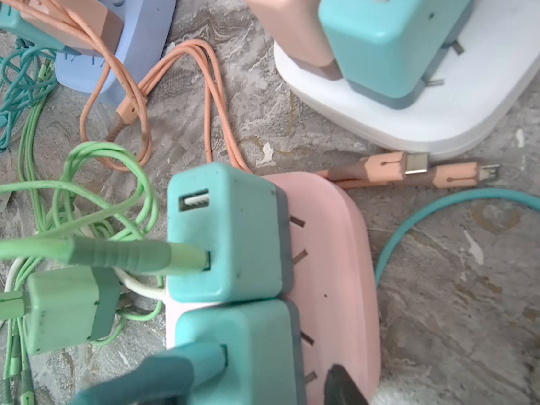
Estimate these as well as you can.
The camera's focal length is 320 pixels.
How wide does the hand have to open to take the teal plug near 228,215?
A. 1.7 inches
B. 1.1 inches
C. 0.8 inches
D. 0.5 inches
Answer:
A. 1.7 inches
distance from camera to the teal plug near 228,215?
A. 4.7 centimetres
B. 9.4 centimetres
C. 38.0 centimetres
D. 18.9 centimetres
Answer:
B. 9.4 centimetres
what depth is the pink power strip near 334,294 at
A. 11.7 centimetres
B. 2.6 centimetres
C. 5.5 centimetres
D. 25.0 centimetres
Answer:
A. 11.7 centimetres
